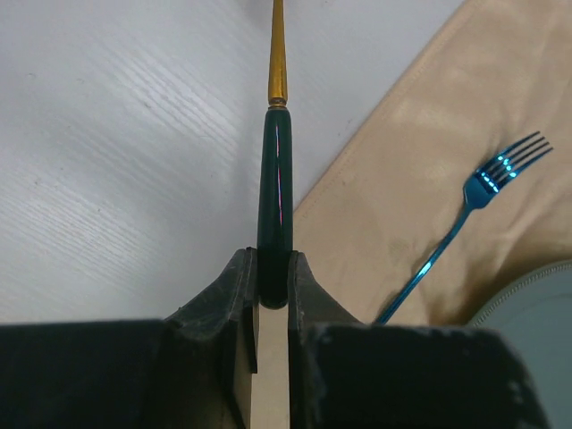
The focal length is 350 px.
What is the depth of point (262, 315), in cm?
8.9
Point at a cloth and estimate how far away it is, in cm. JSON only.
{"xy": [487, 84], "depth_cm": 21.8}
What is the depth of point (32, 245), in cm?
17.4
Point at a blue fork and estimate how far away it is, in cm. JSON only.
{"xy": [509, 163], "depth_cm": 22.4}
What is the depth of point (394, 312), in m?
0.230
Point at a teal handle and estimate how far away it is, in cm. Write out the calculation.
Location: (274, 240)
Edges: (259, 207), (292, 207)
Span in the image = 292 - 259 = 33 px
Real span ~ 1.3 cm
Distance = focal length * real span / span in the image = 350 * 1.3 / 33 = 13.8 cm
